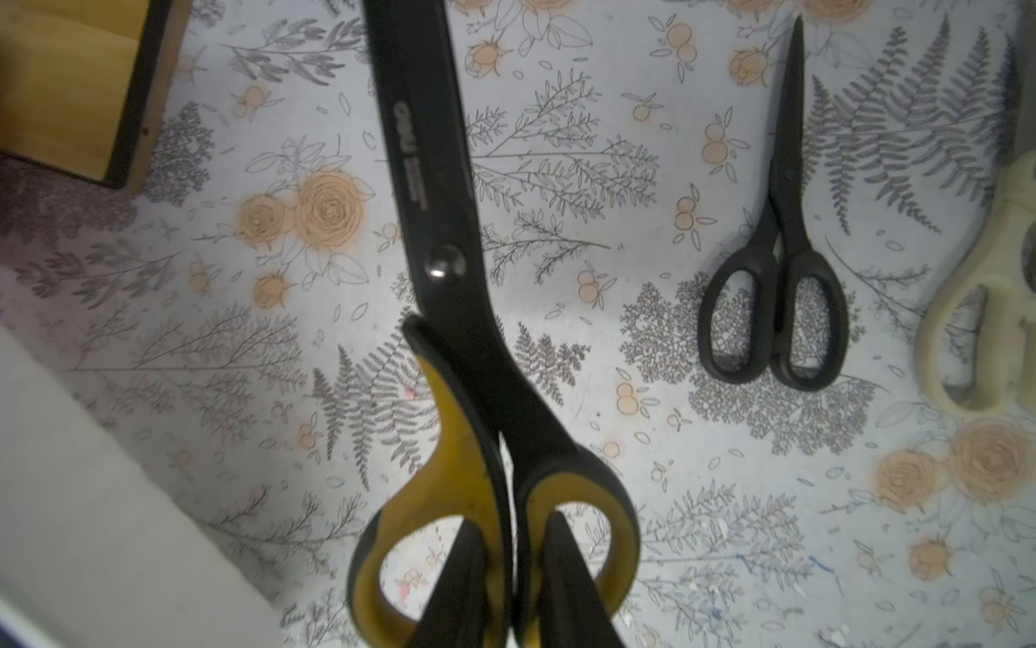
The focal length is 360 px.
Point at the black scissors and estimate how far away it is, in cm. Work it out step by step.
Position in the image: (778, 277)
Edge pixels: (769, 365), (803, 44)
Apparent size = sqrt((803 - 769)**2 + (365 - 44)**2) = 323 px
Physical size ~ 15.2 cm
Depth = focal length * physical size / apparent size = 360 * 15.2 / 323 = 16.9 cm
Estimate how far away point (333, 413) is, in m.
0.208
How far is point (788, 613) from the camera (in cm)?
18.9
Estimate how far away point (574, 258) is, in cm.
19.7
